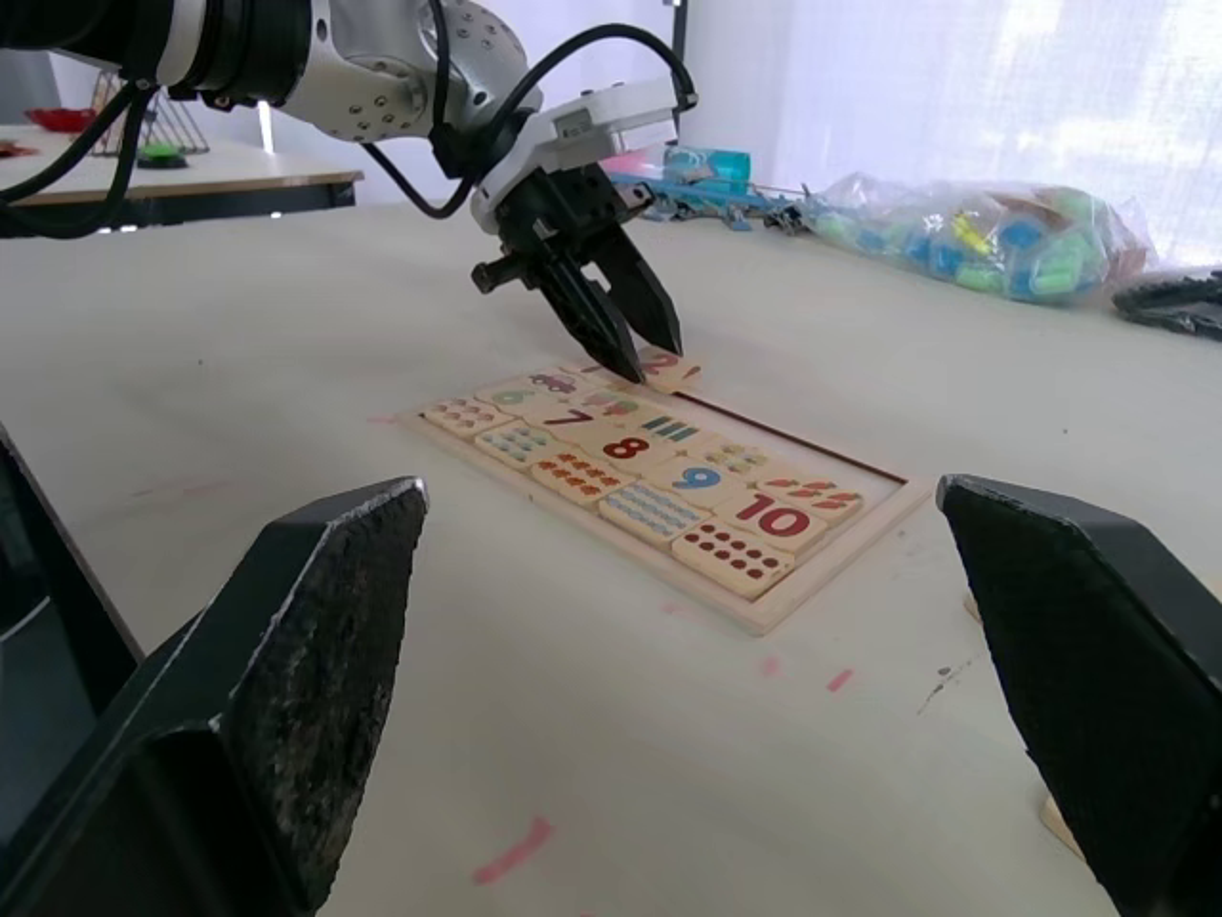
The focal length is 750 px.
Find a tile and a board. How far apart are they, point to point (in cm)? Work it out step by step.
Tile: pixel (715, 549), depth ≈ 25.7 cm
Board: pixel (739, 511), depth ≈ 27.9 cm
Difference in the image plane ≈ 1.7 cm
Depth difference = 27.9 − 25.7 = 2.2 cm
Straight-line distance = √(difference in the image plane² + depth difference²) = √(1.7² + 2.2²) = 2.8 cm
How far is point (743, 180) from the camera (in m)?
0.819
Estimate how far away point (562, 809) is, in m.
0.170
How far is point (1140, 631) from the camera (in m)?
0.064
